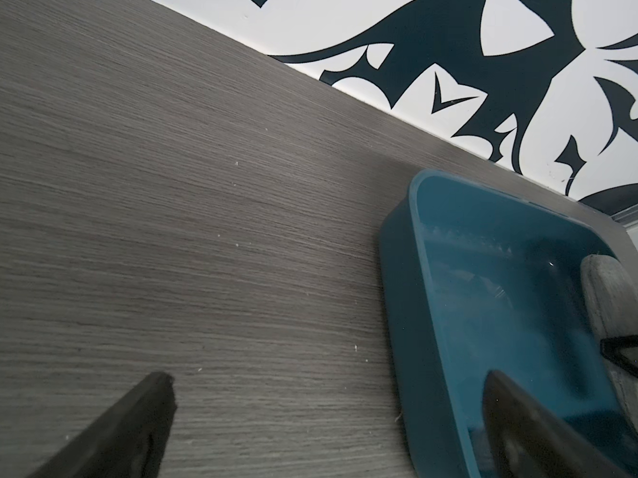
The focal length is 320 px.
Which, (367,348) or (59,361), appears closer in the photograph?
(59,361)

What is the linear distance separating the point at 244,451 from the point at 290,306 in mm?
90

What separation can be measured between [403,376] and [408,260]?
8.0 centimetres

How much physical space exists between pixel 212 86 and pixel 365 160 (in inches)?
7.21

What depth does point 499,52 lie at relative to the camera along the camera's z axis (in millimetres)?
410

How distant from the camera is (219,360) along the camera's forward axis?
21.3cm

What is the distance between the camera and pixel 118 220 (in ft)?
0.712

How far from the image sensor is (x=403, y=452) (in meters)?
0.249

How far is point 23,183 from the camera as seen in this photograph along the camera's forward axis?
7.82 inches

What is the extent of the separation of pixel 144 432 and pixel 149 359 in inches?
4.65

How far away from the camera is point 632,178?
0.639 m

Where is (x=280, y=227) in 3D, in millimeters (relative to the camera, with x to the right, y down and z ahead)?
(-33, -11, 279)

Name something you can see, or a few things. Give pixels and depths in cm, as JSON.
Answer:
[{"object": "tray", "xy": [398, 306], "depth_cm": 26.1}]

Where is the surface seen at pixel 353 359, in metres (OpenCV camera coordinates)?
(0.027, 0.087, 0.261)

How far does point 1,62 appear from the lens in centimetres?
22.3

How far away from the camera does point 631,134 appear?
1.773ft

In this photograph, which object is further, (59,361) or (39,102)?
(39,102)

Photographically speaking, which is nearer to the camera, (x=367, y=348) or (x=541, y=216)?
(x=367, y=348)
